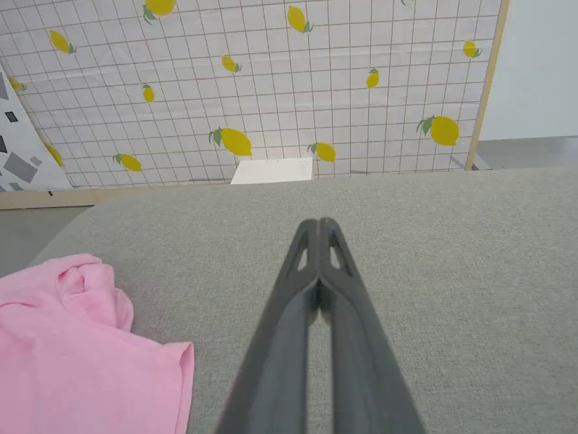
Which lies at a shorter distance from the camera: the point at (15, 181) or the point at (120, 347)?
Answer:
The point at (120, 347)
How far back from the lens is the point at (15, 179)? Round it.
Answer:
~107cm
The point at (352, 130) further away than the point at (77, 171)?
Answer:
No
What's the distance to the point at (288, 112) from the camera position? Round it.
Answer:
~87cm
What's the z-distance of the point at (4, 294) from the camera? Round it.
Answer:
~24cm
